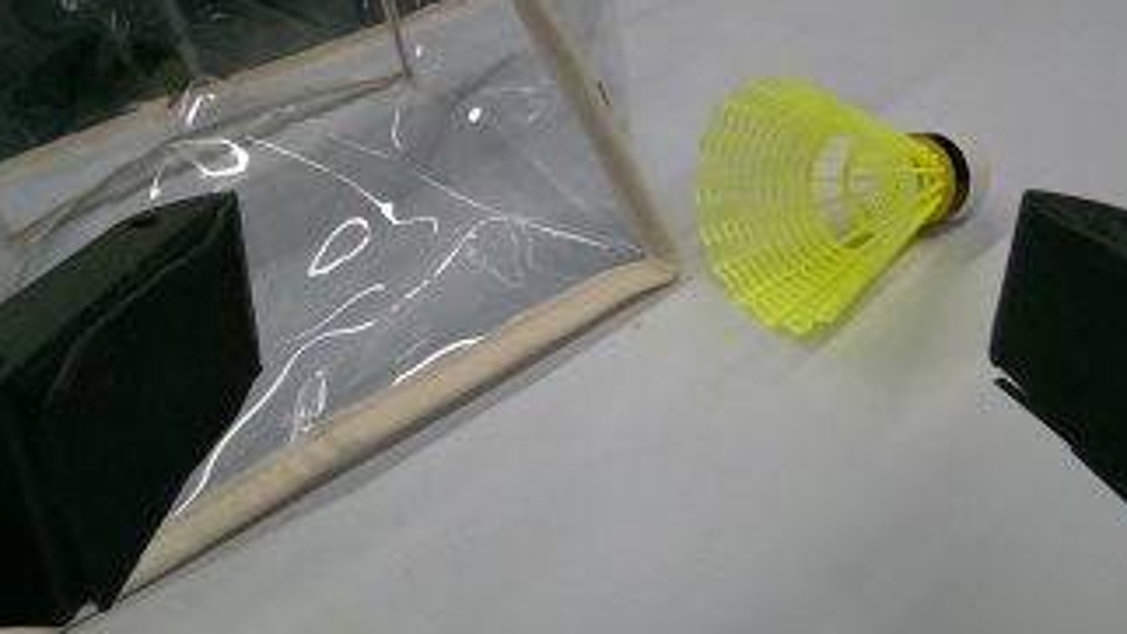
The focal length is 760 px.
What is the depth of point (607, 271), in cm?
21.4
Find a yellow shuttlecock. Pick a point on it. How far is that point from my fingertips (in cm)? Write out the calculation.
Where the fingertips would meet: pixel (639, 261), depth ≈ 11.2 cm
Yellow shuttlecock: pixel (820, 187), depth ≈ 24.1 cm
Forward = object depth − fingertip depth = 24.1 − 11.2 = 12.9 cm
Right of the fingertips ≈ 7.0 cm
Down from the fingertips ≈ -1.6 cm
Total distance = √(forward² + right² + down²) = √(12.9² + 7.0² + (-1.6)²) = 14.8 cm
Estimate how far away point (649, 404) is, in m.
0.18
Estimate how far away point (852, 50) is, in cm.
33.5
